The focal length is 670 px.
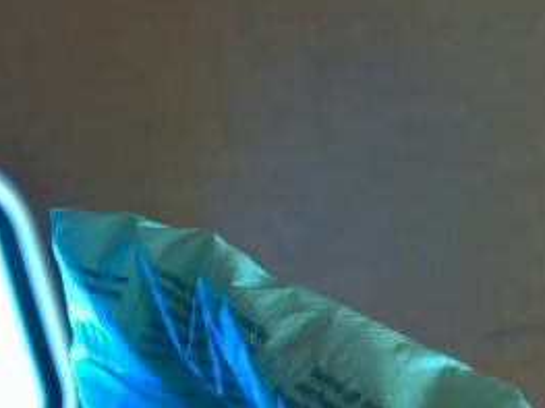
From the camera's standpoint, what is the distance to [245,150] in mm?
235

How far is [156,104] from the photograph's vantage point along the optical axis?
0.791 ft

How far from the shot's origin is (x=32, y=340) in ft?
0.582

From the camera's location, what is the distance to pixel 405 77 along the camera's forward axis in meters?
0.217

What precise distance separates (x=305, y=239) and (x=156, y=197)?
5.5 cm

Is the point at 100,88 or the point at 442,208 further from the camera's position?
the point at 100,88

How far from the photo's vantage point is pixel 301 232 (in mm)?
234

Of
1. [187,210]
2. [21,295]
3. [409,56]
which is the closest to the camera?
[21,295]

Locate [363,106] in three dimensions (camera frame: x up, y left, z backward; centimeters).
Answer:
(3.2, -3.1, -22.2)

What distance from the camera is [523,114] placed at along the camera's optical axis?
209 millimetres

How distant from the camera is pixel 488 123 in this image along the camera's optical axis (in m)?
0.212

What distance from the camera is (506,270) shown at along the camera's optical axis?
0.217 meters

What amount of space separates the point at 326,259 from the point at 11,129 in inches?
4.69

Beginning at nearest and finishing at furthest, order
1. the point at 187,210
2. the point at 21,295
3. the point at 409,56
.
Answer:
the point at 21,295
the point at 409,56
the point at 187,210

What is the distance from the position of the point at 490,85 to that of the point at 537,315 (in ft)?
0.259

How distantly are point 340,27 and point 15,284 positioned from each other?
0.402ft

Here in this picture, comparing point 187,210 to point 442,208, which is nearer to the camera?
point 442,208

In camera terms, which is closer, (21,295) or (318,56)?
(21,295)

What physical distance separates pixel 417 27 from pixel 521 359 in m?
0.117

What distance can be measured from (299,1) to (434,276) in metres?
0.101

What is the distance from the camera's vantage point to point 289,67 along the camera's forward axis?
227mm

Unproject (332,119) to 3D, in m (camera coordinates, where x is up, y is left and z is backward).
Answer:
(0.028, -0.021, -0.225)

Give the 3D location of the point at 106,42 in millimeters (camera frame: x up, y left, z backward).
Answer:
(54, 54, -242)
